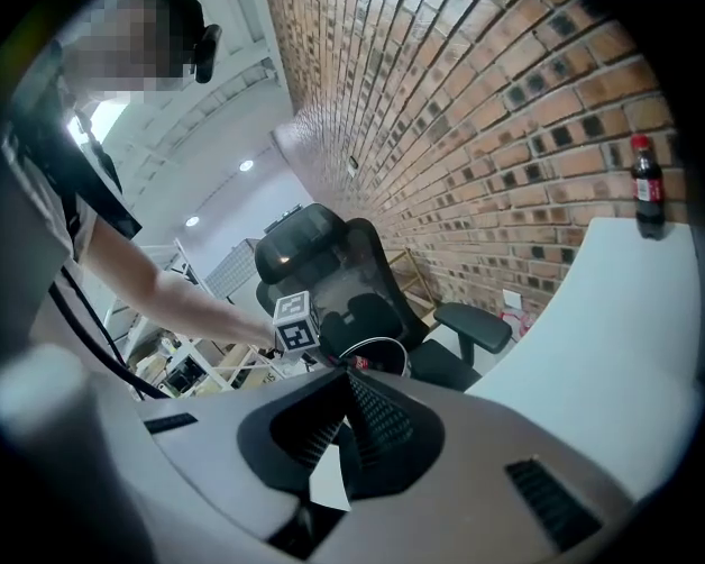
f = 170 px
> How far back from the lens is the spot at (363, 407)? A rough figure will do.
It's about 0.08m away.
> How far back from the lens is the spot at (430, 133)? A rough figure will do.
It's about 0.49m away.
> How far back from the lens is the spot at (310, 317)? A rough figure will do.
It's about 0.26m away.
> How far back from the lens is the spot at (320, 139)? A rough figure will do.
It's about 1.18m away.
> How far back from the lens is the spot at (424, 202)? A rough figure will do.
It's about 0.85m away.
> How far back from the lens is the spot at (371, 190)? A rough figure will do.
It's about 1.24m away.
